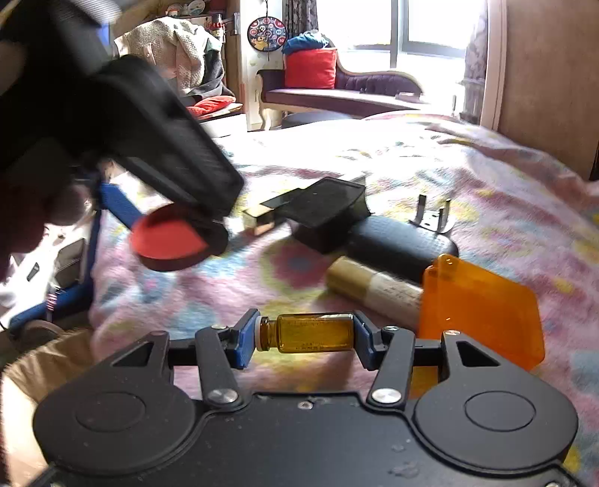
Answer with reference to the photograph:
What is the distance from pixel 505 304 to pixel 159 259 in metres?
0.202

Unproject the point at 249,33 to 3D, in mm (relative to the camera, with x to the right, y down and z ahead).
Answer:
(-495, -1828, 1839)

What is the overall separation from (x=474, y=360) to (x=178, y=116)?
0.129 m

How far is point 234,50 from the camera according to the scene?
1.933 metres

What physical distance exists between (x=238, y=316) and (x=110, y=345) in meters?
0.115

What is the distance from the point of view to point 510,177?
37.1cm

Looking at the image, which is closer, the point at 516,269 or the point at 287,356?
the point at 287,356

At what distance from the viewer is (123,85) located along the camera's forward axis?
2.49 inches

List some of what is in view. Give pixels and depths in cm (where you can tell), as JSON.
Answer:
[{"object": "gold tube", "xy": [371, 287], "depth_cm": 17.4}, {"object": "small amber glass vial", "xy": [311, 332]}, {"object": "plug adapter", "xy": [432, 219], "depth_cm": 22.0}, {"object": "orange plastic box", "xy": [483, 311], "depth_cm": 12.6}]

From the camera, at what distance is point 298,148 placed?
1.776ft

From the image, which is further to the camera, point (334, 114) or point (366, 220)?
point (334, 114)

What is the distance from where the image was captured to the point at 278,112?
2237mm

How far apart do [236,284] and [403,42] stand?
218.3 cm

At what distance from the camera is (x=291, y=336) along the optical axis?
11.6cm

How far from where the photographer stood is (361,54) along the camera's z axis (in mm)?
1885

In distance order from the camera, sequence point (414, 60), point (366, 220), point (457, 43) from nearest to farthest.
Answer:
1. point (366, 220)
2. point (457, 43)
3. point (414, 60)

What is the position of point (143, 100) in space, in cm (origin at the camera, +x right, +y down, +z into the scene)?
(-5.4, -4.8, 7.1)

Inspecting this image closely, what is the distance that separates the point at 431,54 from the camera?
1464 mm
